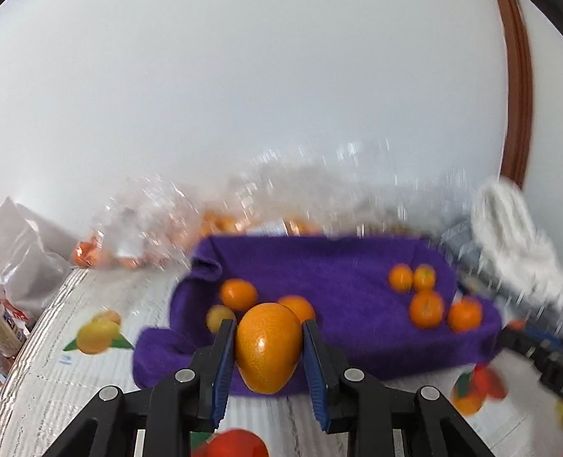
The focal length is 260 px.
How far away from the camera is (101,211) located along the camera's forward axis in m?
0.317

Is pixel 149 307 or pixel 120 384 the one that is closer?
pixel 120 384

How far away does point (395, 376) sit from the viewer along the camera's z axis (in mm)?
176

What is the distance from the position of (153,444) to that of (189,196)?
1.160 feet

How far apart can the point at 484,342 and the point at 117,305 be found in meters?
0.404

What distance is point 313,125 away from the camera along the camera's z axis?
0.405 metres

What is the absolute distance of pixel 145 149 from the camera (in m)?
0.379

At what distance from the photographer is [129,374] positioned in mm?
170

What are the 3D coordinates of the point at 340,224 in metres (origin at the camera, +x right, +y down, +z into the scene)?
(0.086, -0.006, 0.372)

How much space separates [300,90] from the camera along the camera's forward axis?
37.9 centimetres

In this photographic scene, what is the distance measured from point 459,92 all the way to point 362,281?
47.6cm

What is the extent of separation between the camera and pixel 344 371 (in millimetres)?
75

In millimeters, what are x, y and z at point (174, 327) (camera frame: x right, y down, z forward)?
(-87, 78, 185)

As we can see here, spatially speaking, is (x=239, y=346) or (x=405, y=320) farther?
(x=405, y=320)

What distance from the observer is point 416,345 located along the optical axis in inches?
6.82

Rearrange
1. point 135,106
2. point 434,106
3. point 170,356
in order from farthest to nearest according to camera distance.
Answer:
point 434,106 > point 135,106 > point 170,356

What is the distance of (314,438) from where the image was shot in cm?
13.5

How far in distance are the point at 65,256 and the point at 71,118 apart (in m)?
0.299

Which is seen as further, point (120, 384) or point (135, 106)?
point (135, 106)

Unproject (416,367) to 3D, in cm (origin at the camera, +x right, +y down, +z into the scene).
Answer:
(11.9, 11.5, 17.6)

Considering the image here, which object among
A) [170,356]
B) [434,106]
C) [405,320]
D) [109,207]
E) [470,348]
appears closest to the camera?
[170,356]

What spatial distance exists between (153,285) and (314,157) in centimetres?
29.7

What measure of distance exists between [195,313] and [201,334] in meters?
0.022
